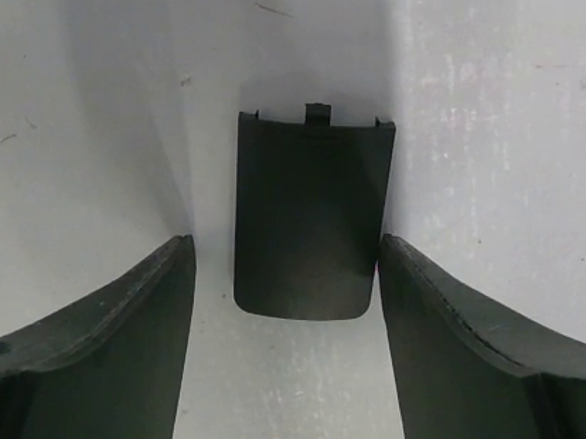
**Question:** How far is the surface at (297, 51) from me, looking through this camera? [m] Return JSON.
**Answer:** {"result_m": 0.139}

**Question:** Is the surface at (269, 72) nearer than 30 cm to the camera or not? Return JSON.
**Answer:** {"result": true}

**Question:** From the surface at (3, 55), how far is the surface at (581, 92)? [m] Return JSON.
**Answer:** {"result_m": 0.150}

